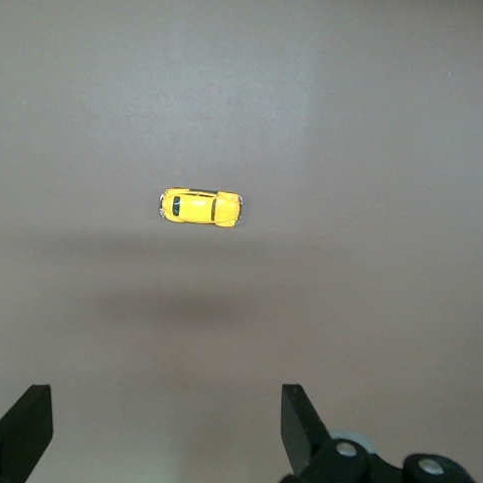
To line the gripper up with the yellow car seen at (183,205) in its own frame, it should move 0.2 centimetres left and 8.4 centimetres up.
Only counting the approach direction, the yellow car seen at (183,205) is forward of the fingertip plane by 36.1 centimetres.
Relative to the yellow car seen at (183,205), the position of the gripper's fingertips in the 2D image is lower.
